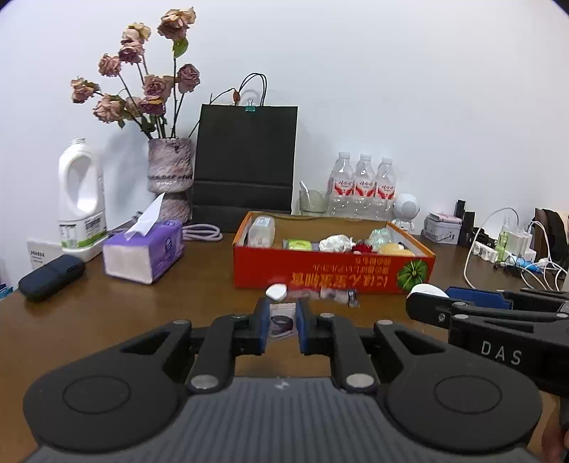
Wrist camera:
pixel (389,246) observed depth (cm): 48
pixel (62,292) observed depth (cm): 31
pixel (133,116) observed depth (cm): 56
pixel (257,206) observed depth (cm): 66
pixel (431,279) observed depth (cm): 47
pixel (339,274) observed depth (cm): 39
